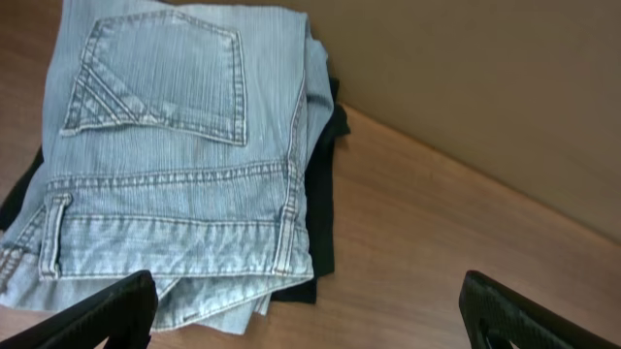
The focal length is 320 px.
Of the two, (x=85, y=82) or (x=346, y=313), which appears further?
(x=346, y=313)

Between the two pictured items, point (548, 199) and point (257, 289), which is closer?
point (257, 289)

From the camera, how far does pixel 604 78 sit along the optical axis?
28.1cm

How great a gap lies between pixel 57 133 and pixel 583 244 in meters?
0.681

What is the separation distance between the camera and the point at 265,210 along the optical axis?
0.249 m

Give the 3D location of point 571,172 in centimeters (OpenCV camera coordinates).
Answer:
(34.3, -0.4, 41.0)

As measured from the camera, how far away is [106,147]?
0.736 feet

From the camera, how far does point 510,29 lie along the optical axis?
26.7cm

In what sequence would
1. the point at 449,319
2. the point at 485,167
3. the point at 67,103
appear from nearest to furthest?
the point at 67,103 < the point at 449,319 < the point at 485,167

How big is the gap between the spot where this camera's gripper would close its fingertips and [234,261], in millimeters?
149

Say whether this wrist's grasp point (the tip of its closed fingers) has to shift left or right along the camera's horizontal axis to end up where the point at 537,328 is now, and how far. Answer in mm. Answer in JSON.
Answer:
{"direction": "right", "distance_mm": 48}

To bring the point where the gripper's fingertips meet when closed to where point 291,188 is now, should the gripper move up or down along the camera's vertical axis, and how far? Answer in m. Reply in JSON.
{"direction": "up", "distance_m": 0.023}

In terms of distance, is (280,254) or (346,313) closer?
(280,254)

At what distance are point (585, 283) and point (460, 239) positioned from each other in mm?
229

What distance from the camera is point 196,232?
0.224 meters

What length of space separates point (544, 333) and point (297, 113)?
238 mm

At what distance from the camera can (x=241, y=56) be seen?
10.71 inches

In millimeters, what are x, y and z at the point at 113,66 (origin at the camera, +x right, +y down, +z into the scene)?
(-155, -85, 244)

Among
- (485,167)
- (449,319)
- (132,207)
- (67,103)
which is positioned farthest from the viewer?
(485,167)

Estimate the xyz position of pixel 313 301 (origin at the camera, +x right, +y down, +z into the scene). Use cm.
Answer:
(0.3, 12.8, 31.6)

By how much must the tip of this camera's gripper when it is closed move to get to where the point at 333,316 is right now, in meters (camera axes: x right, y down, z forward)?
(0.024, 0.110, 0.225)

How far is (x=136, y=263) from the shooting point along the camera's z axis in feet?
0.664

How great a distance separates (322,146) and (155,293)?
0.850 feet

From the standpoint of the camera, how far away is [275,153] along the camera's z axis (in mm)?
261

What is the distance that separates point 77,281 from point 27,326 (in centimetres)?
6.4

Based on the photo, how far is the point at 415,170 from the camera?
42.8cm

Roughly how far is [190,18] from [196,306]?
248 millimetres
